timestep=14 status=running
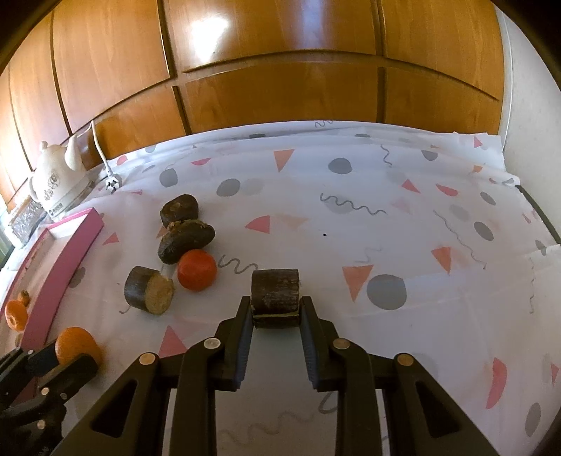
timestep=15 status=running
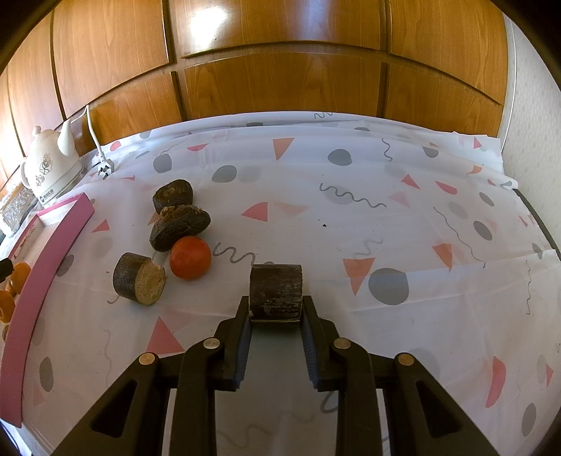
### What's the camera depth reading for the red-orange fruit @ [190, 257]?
about 0.132 m

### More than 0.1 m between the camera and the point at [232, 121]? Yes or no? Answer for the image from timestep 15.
yes

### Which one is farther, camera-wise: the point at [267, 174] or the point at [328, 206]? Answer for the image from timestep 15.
the point at [267, 174]

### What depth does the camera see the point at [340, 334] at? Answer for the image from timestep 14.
about 0.117 m

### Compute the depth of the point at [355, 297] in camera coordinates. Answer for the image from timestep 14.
about 0.133 m

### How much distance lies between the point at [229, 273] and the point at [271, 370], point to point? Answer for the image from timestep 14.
about 0.080 m

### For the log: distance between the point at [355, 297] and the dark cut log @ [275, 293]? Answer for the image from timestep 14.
about 0.062 m

